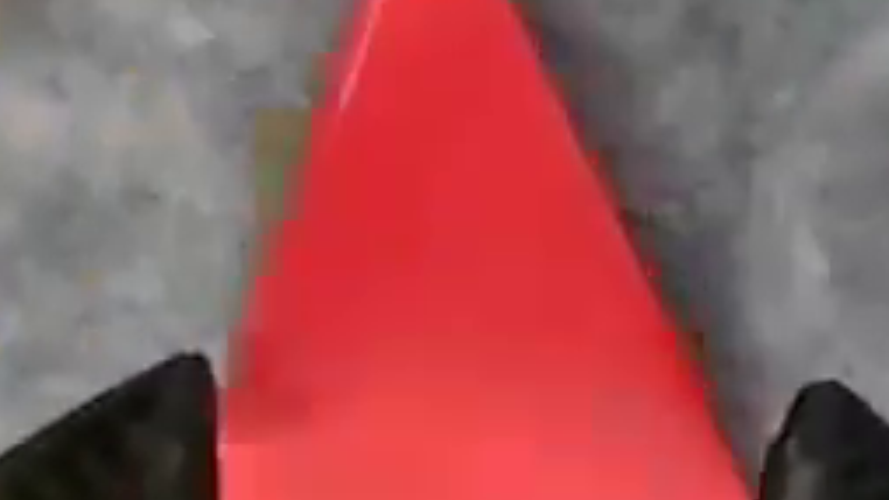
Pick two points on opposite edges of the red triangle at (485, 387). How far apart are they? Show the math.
Actual span ≈ 4.1 cm
Endpoints: (246, 319), (734, 458)
Apparent span = sqrt((734 - 246)^2 + (458 - 319)^2) = 507 px
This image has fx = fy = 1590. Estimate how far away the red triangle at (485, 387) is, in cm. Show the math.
Distance = focal length * actual span / apparent span = 1590 * 4.1 / 507 = 12.9 cm
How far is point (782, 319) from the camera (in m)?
0.129
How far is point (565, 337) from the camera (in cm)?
12.4
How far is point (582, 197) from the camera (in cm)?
11.9
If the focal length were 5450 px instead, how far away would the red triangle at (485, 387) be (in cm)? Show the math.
Distance = focal length * actual span / apparent span = 5450 * 4.1 / 507 = 44.1 cm
